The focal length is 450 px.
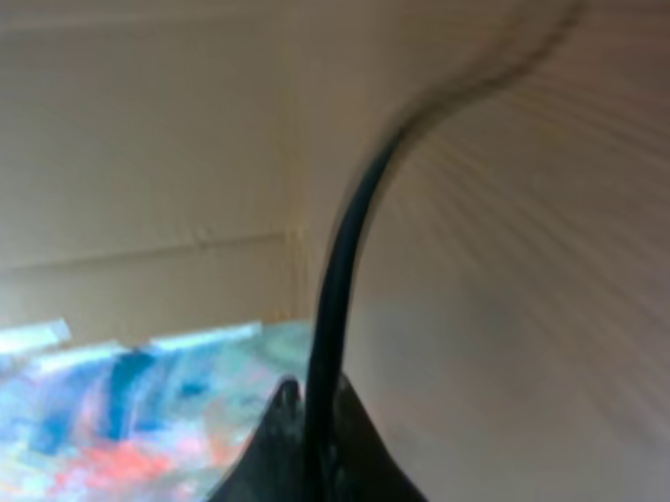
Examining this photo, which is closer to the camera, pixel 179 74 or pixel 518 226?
pixel 518 226

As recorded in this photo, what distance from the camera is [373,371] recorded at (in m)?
0.51

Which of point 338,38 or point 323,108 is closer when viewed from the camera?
point 338,38

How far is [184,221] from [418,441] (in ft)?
1.91

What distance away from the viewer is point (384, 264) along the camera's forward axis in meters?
0.40

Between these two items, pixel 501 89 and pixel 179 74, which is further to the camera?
pixel 179 74

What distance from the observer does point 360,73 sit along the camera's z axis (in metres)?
0.38

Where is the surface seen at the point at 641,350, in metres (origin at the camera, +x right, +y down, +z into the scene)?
(0.100, 0.033, 0.153)

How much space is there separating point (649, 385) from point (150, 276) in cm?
82.4

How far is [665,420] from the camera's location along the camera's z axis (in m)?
0.15

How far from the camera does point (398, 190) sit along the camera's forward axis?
0.34m

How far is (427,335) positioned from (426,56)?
0.612 feet

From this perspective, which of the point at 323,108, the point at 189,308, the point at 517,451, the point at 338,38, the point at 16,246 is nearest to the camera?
the point at 517,451

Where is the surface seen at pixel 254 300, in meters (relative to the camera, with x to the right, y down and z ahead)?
(-0.166, 0.102, 0.923)

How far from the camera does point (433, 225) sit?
0.963 feet

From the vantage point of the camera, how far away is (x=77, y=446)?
92.3cm

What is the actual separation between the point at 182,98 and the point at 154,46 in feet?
0.27

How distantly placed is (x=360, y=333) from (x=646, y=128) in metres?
0.43

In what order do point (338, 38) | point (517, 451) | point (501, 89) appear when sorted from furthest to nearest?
point (338, 38) → point (517, 451) → point (501, 89)

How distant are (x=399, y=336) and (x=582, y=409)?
0.21m

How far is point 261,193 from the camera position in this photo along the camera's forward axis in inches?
32.22

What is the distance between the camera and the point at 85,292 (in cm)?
81.7

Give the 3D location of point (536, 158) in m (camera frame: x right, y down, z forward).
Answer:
(0.081, -0.037, 0.187)
